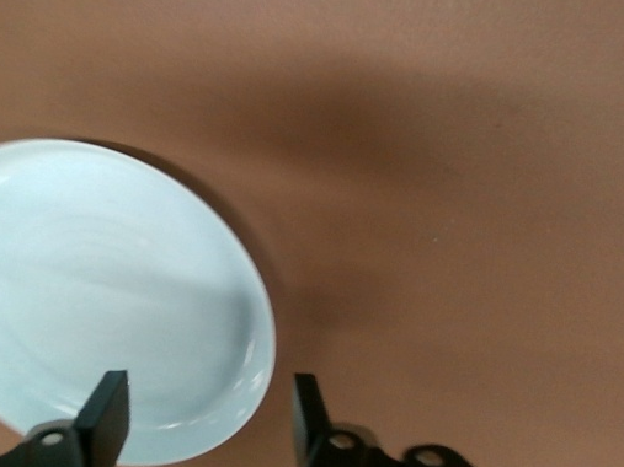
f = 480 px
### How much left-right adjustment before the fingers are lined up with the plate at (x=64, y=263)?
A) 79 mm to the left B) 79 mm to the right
A

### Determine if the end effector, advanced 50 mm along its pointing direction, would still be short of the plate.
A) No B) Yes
B

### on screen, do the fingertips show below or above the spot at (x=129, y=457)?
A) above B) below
A

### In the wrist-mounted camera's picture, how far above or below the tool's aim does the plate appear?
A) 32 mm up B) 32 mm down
A

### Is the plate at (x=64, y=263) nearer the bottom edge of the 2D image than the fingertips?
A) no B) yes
A

